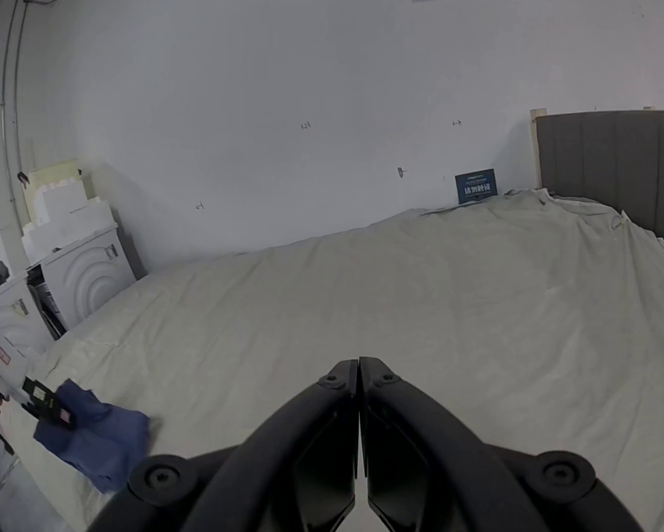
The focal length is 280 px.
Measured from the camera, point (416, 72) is 35 inches away.
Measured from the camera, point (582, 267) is 15 inches away.
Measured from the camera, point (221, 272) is 41 inches away.
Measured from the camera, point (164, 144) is 47 inches away.
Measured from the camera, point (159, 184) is 51 inches away.
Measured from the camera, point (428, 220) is 37 inches away.
